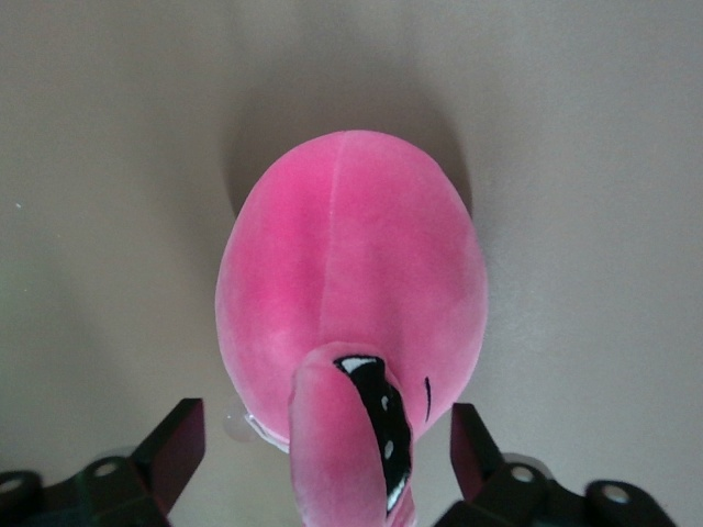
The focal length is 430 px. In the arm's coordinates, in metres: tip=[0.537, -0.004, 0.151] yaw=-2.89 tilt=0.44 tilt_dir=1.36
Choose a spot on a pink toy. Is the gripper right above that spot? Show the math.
Pink toy: pixel (349, 299)
Going straight down, the gripper lands at: (382, 264)
Offset right in the picture ~ 0.006 m (as if seen from straight overhead; perspective puts the point's pixel left of the landing spot)
Offset up in the picture ~ 0.049 m (as if seen from straight overhead; perspective puts the point's pixel below the landing spot)
Picture right, in the arm's axes = (cos(yaw), sin(yaw)) = (cos(-2.89), sin(-2.89)) = (-0.969, -0.249)
Picture up, in the arm's axes = (-sin(yaw), cos(yaw)) = (0.249, -0.969)
Move = offset right * picture right + offset up * picture up = 0.006 * (-0.969, -0.249) + 0.049 * (0.249, -0.969) = (0.006, -0.049) m
Target = tip + move = (0.537, -0.004) + (0.006, -0.049) = (0.543, -0.053) m
Length of the move = sqrt(0.006**2 + (-0.049)**2) = 0.049 m
Lined up (within 0.02 m)? 0.049 >= 0.02, so no
